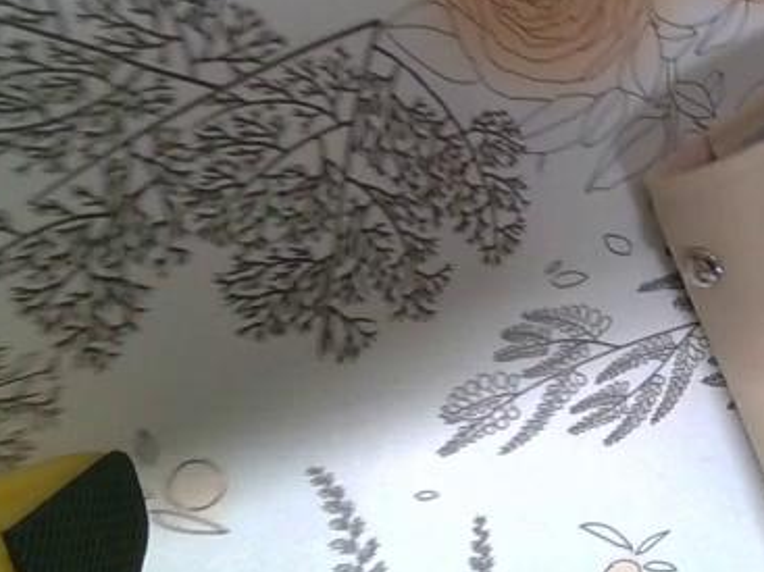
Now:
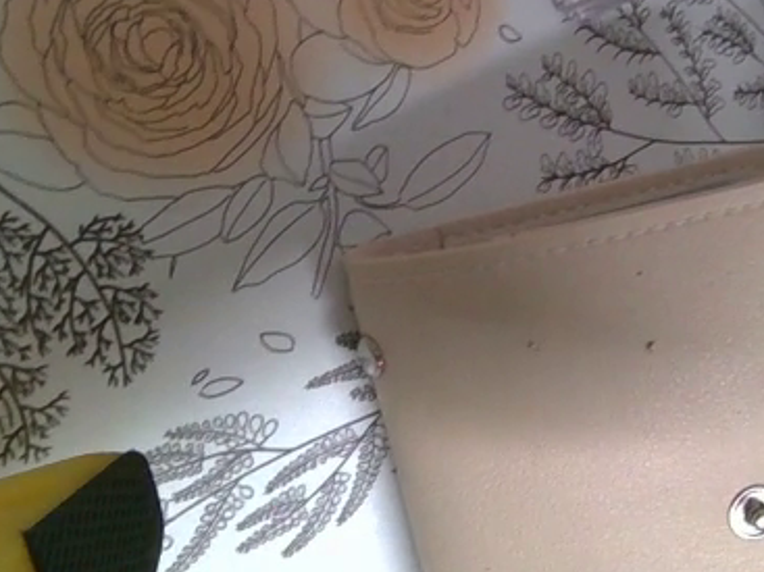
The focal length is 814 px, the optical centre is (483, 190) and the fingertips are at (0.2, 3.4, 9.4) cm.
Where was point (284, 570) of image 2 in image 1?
[604, 457]
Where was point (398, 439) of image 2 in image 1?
[717, 346]
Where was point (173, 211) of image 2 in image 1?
[546, 112]
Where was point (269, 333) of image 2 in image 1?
[612, 236]
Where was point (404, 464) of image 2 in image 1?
[727, 369]
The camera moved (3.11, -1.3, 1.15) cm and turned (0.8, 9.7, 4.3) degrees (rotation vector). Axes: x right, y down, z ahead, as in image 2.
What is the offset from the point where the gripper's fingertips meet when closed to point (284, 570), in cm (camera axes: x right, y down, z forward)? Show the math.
In image 1: (604, 457)
Lens distortion: small
Without the rotation = (604, 457) rotated by (-0.8, -9.7, -4.3) degrees = (486, 462)
Shift in x = 486 - 284 = 202 px
Pixels from centre = 486 - 483 = 3 px
Depth = (focal length * move right - pixels from centre * move ahead) / shift = (814 * 3.11 - 3 * 1.15) / 202 = (2531.54 - 3.45) / 202 = 2528.09 / 202 = 12.5 cm
Right of the camera = (x - centre x) * depth / focal length = (284 - 483) * 12.5 / 814 = -3.1 cm
Down from the camera = (y - centre y) * depth / focal length = (570 - 190) * 12.5 / 814 = 5.8 cm
Offset = (right, down, depth) - fingertips = (-3.1, 5.8, 12.5) - (0.2, 3.4, 9.4) = (-3.3, 2.4, 3.1) cm
Between the fingers? no
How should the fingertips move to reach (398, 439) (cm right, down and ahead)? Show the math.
In image 1: (717, 346)
Lens distortion: small
Without the rotation = (717, 346) rotated by (-0.8, -9.7, -4.3) degrees = (585, 340)
Shift in x = 585 - 398 = 187 px
Pixels from centre = 585 - 483 = 102 px
Depth = (focal length * move right - pixels from centre * move ahead) / shift = (814 * 3.11 - 102 * 1.15) / 187 = (2531.54 - 117.3) / 187 = 2414.24 / 187 = 12.9 cm
Right of the camera = (x - centre x) * depth / focal length = (398 - 483) * 12.9 / 814 = -1.3 cm
Down from the camera = (y - centre y) * depth / focal length = (439 - 190) * 12.9 / 814 = 3.9 cm
Offset = (right, down, depth) - fingertips = (-1.3, 3.9, 12.9) - (0.2, 3.4, 9.4) = (-1.5, 0.5, 3.5) cm
Between the fingers? no
